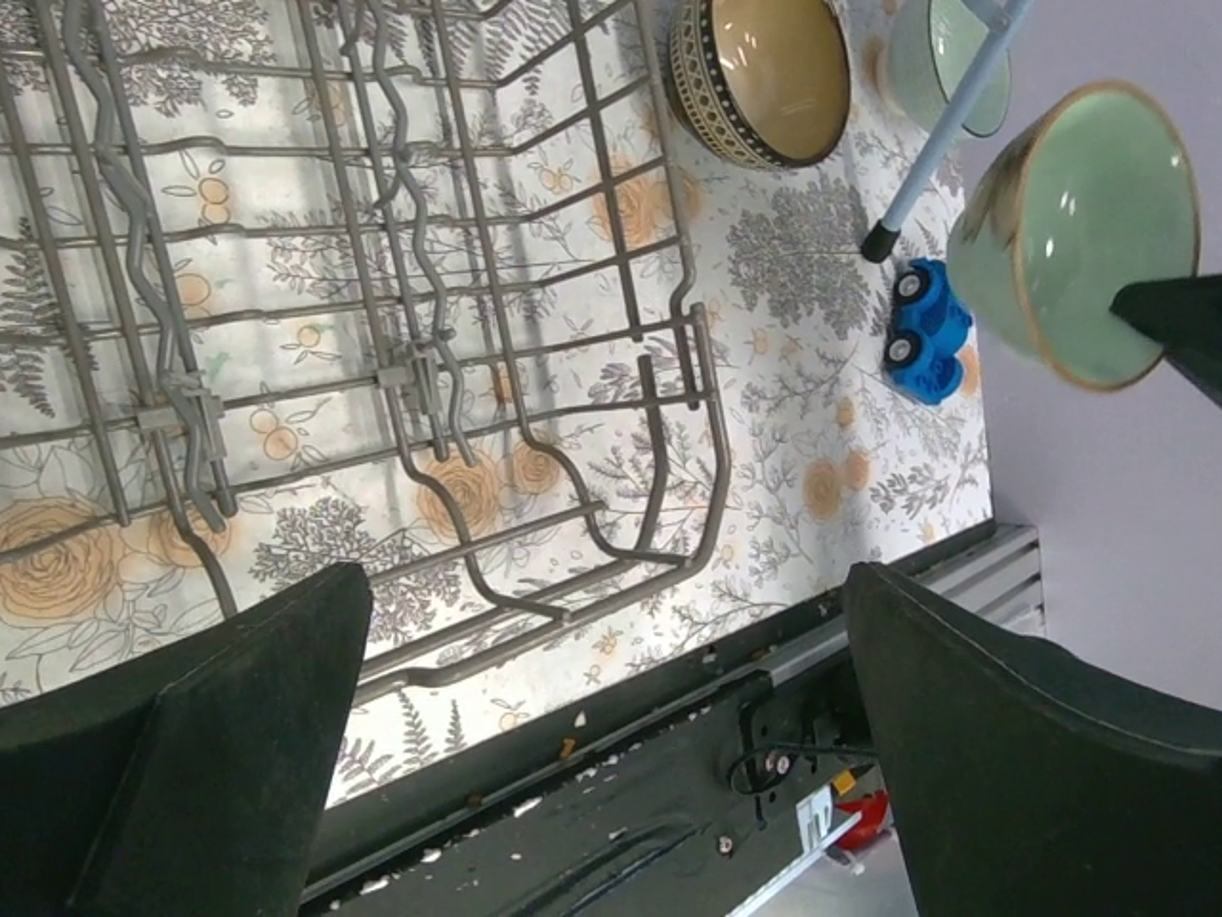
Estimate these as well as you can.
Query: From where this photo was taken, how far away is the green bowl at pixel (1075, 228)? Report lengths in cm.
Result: 34.8 centimetres from the camera.
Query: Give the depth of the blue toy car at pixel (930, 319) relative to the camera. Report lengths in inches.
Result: Depth: 22.1 inches.
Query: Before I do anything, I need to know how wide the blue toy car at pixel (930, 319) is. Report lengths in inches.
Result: Approximately 2.1 inches.
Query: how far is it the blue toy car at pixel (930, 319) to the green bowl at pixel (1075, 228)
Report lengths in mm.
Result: Looks like 213 millimetres.
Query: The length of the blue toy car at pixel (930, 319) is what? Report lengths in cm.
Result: I make the blue toy car at pixel (930, 319) about 9.5 centimetres.
